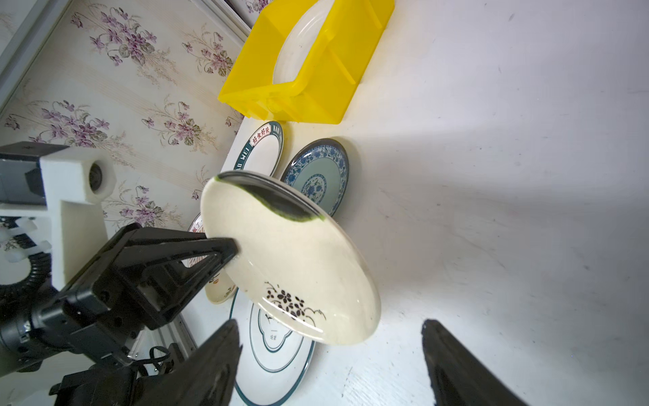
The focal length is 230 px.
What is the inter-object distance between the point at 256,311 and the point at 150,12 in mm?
700

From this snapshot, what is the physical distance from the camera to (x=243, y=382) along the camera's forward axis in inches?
11.49

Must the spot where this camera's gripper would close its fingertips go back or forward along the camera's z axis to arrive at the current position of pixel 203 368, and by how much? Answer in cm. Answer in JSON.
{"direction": "back", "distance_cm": 2.1}

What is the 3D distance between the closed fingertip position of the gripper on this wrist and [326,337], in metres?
0.111

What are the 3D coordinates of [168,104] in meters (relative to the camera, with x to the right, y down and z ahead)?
(-0.422, -0.238, 0.597)

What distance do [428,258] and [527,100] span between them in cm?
15.8

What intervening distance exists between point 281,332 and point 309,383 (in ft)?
0.214

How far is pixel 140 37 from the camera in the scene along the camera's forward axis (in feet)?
1.782

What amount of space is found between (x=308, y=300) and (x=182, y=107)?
2.147 ft

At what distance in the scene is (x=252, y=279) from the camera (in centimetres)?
21.2

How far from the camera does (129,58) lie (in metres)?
0.535

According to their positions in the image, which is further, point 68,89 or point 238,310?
point 68,89

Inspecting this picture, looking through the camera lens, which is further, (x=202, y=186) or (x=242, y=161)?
(x=202, y=186)

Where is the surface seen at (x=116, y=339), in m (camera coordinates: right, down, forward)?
(-0.147, 0.089, 0.156)

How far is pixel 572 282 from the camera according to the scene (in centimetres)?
14.8

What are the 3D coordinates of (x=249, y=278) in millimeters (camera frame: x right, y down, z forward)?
(-73, 67, 212)

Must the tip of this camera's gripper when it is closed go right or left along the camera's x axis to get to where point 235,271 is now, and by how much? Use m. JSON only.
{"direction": "left", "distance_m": 0.086}

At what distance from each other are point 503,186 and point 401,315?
5.35 inches

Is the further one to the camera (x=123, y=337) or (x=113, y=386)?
(x=113, y=386)

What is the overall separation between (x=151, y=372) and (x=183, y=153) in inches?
18.75

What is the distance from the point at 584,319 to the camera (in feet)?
0.457

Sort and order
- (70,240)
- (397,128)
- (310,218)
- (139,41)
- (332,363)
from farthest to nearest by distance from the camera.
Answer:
(139,41)
(397,128)
(332,363)
(70,240)
(310,218)

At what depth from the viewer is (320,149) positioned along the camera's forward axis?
355 mm

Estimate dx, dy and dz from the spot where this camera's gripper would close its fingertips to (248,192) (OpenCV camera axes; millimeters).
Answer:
(-51, -56, 53)

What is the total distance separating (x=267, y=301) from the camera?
0.702ft

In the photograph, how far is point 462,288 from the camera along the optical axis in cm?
18.4

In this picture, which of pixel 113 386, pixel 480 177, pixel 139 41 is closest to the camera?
pixel 480 177
